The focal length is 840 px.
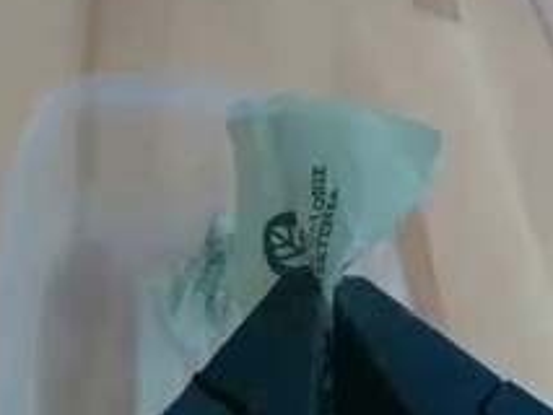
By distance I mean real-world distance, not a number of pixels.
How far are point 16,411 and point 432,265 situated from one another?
0.14 meters

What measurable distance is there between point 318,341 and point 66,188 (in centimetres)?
18.3

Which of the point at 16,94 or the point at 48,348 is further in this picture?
the point at 16,94

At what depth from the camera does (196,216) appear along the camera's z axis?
0.864 feet

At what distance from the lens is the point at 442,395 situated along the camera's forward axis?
7.3 centimetres

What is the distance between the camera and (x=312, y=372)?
0.259ft

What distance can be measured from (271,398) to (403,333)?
0.02 meters

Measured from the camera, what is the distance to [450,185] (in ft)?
1.02

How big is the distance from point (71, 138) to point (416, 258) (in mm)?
119

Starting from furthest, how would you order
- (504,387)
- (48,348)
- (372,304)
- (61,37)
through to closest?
(61,37), (48,348), (372,304), (504,387)

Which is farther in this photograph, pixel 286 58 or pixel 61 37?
pixel 286 58

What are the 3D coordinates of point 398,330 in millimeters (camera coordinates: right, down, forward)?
(12, 13, 88)

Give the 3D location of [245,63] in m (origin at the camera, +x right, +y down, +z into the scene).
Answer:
(-0.012, -0.055, 0.319)

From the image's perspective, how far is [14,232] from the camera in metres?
0.24

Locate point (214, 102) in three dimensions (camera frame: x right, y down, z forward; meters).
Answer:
(-0.022, -0.037, 0.300)

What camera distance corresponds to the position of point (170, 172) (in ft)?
0.90

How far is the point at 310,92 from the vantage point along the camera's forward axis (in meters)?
0.32

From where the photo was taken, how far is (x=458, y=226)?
11.70 inches

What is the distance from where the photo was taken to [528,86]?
364 millimetres

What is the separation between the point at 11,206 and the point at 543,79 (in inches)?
9.33

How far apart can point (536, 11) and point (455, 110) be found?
0.10 meters

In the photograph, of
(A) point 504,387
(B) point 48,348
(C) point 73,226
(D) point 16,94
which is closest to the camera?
(A) point 504,387

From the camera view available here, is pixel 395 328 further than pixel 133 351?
No
